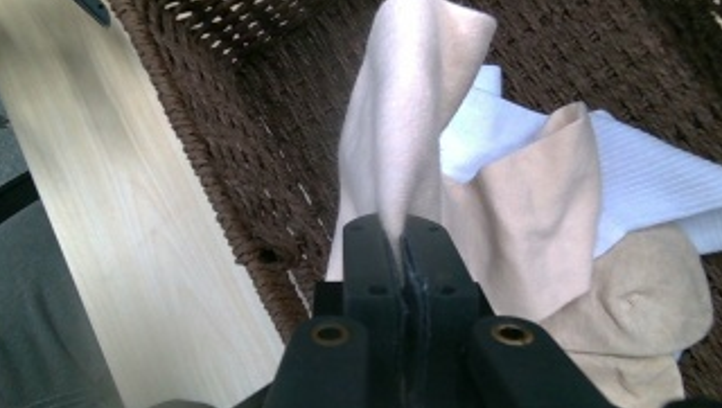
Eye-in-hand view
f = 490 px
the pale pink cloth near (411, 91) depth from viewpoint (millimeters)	113
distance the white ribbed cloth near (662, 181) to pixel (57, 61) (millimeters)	410
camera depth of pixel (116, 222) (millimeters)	336
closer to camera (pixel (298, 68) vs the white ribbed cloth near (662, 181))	white ribbed cloth near (662, 181)
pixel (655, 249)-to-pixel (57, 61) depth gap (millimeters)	126
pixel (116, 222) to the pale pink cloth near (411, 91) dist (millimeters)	290
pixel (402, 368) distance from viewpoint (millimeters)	85
